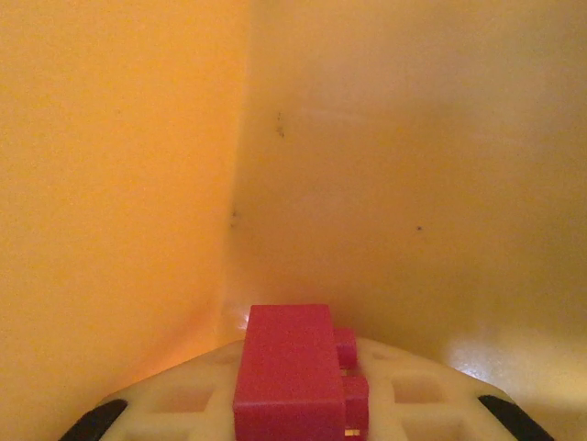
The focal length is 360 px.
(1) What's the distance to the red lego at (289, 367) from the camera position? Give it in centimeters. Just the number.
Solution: 6.7
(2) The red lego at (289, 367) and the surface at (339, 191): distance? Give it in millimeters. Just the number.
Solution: 48
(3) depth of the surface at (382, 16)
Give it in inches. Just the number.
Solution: 3.2
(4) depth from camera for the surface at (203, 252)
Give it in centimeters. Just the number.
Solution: 9.4
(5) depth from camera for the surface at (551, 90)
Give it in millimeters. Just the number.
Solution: 80
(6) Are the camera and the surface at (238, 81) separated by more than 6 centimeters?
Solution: Yep.
